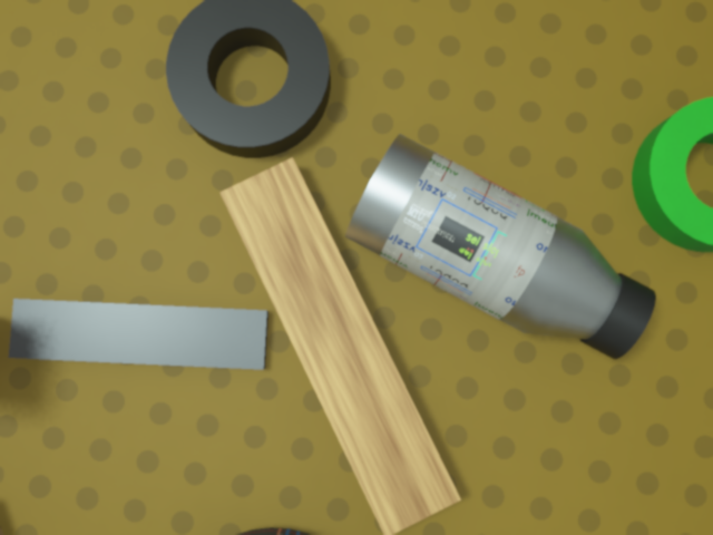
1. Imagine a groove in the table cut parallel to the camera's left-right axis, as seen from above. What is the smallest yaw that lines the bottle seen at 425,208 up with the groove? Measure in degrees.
28 deg
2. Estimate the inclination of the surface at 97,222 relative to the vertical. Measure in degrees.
90 deg
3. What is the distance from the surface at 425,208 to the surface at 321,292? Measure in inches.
2.2 in
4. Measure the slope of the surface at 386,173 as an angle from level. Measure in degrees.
5 deg
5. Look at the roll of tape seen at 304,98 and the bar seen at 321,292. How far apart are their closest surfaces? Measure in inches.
0.3 in
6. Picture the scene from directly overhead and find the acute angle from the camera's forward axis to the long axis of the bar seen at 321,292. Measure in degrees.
27 deg
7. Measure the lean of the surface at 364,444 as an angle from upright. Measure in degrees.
90 deg
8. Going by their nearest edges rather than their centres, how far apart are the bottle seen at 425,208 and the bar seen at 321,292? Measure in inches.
0.2 in
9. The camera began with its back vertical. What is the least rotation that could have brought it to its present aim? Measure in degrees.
85 deg
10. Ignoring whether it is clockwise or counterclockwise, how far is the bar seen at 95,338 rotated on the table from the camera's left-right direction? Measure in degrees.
3 deg
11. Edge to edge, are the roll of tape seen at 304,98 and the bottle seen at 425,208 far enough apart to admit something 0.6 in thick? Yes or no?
yes
